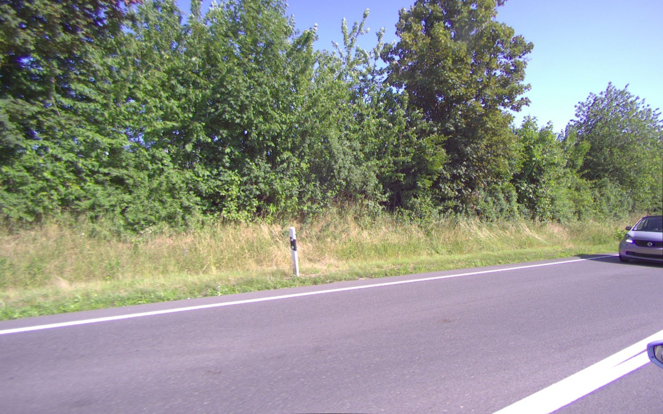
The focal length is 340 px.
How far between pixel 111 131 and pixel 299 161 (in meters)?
5.31

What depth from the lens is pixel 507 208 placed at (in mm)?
17020

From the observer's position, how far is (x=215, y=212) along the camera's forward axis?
9.92 meters

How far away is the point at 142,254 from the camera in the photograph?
7.79 metres

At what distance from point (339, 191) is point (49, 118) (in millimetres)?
8622

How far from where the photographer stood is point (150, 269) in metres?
7.34

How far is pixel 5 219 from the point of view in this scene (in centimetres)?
765

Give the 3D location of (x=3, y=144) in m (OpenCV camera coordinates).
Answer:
(-6.94, -1.32, 7.14)

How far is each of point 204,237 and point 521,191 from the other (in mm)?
16346

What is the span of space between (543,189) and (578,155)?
27.9ft

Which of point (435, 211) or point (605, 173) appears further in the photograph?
point (605, 173)

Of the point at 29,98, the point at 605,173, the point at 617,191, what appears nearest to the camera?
the point at 29,98

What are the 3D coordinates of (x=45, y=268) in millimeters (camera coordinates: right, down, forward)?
(-5739, 1140, 6771)

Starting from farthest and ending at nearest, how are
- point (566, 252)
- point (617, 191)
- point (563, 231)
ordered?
point (617, 191)
point (563, 231)
point (566, 252)

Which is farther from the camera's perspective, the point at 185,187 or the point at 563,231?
the point at 563,231

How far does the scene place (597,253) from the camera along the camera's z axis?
499 inches

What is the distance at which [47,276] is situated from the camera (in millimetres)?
6544

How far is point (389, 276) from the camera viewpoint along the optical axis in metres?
7.64

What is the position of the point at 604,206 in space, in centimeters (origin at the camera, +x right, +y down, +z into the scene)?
(1804, -21, 2269)

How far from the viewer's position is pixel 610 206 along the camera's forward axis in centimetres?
2378

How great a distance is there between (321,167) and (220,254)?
5.06m

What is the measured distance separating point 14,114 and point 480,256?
12.8 m

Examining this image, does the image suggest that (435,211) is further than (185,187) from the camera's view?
Yes
